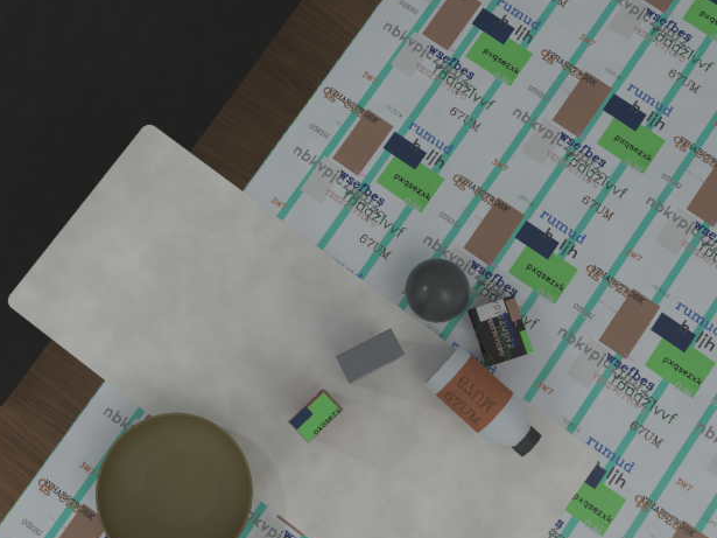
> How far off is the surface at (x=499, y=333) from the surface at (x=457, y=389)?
8.0 cm
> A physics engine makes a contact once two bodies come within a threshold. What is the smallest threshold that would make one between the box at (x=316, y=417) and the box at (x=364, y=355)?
2.3 cm
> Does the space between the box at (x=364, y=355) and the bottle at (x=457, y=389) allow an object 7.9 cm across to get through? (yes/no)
No
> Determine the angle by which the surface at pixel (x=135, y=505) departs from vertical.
60°
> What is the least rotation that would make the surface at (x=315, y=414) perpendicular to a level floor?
90°
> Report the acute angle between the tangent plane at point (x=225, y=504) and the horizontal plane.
31°
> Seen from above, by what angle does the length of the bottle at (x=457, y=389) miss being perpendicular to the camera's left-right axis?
48°
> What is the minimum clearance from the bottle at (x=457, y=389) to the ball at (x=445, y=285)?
2.7 cm
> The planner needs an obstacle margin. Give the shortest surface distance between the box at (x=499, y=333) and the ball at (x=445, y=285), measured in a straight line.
0.7 cm
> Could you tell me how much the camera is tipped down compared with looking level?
82°
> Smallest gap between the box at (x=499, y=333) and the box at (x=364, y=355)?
8.6 cm
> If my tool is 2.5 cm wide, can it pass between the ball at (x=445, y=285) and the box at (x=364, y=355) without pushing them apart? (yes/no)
Yes
